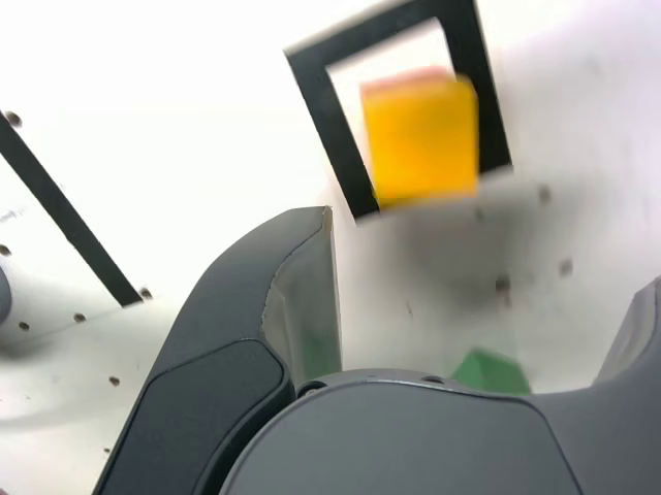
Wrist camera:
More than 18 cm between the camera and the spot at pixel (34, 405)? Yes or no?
yes
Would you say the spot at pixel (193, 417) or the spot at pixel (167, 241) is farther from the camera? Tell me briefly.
The spot at pixel (167, 241).
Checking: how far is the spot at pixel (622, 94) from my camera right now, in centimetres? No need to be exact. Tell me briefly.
Approximately 21 cm.
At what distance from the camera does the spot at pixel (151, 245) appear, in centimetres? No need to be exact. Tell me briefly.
28 cm, roughly.
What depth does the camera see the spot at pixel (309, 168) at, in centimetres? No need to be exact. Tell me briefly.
Approximately 24 cm.
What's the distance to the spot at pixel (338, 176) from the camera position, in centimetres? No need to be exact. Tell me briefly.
The spot at pixel (338, 176) sits about 24 cm away.
